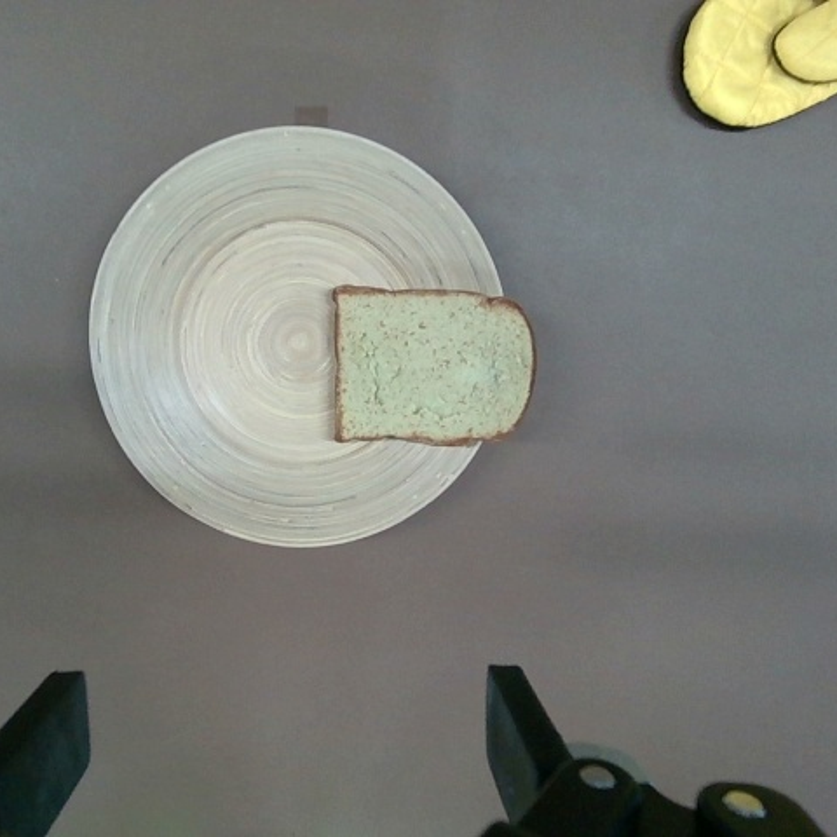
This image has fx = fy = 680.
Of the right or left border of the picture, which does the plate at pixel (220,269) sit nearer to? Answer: left
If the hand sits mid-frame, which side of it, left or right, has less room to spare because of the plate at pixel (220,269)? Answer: left
